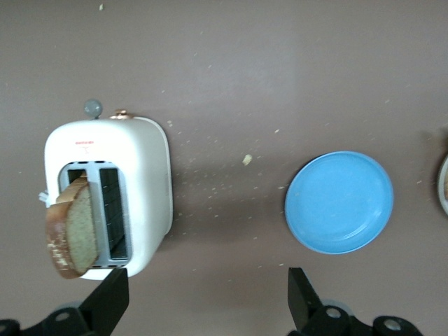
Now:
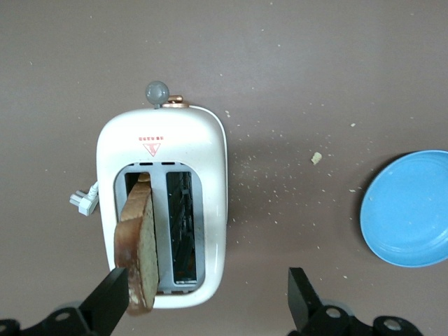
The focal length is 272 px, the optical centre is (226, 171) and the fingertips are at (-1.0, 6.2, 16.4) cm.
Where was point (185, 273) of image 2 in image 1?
[121, 251]
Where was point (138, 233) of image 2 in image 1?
[65, 212]
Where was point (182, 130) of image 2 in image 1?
[108, 136]
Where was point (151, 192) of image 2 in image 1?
[88, 184]
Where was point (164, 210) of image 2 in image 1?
[99, 199]
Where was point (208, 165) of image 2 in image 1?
[130, 163]
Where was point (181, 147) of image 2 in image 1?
[108, 149]
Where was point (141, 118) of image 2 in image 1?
[77, 127]
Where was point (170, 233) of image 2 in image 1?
[105, 218]
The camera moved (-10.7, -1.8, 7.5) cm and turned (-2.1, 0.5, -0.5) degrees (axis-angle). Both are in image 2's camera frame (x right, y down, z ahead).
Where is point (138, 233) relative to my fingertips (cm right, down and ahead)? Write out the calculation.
In image 1: (65, 212)
Lens distortion: small
Corrected for the turn = (65, 212) rotated by (2.1, -0.5, 0.5) degrees = (62, 201)
Parallax in x = 62 − 138 = -76 px
Pixels from centre = 62 − 226 = -164 px
Depth = (focal length × move right − pixels from centre × move ahead) ÷ parallax = (272 × (-10.7) − (-164) × 7.5) ÷ (-76) = (-2910.4 − (-1230)) ÷ (-76) = -1680.4 ÷ (-76) = 22.1 cm
Right of the camera = (x − centre x) × depth ÷ focal length = (138 − 226) × 22.1 ÷ 272 = -7.2 cm
Down from the camera = (y − centre y) × depth ÷ focal length = (233 − 171) × 22.1 ÷ 272 = 5.0 cm
From the fingertips = (right, down, depth) − fingertips = (-7.2, 5.0, 22.1) − (-1.0, 6.2, 16.4) = (-6.2, -1.2, 5.7) cm
Would closing now pinch that exact spot? no
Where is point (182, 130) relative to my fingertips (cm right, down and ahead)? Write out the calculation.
In image 1: (108, 136)
Lens distortion: small
Corrected for the turn = (108, 136) rotated by (2.1, -0.5, 0.5) degrees = (105, 125)
Parallax in x = 105 − 182 = -77 px
Pixels from centre = 105 − 226 = -121 px
Depth = (focal length × move right − pixels from centre × move ahead) ÷ parallax = (272 × (-10.7) − (-121) × 7.5) ÷ (-77) = (-2910.4 − (-907.5)) ÷ (-77) = -2002.9 ÷ (-77) = 26.0 cm
Right of the camera = (x − centre x) × depth ÷ focal length = (182 − 226) × 26.0 ÷ 272 = -4.2 cm
Down from the camera = (y − centre y) × depth ÷ focal length = (130 − 171) × 26.0 ÷ 272 = -3.9 cm
From the fingertips = (right, down, depth) − fingertips = (-4.2, -3.9, 26.0) − (-1.0, 6.2, 16.4) = (-3.2, -10.1, 9.6) cm
Would closing now pinch that exact spot? no
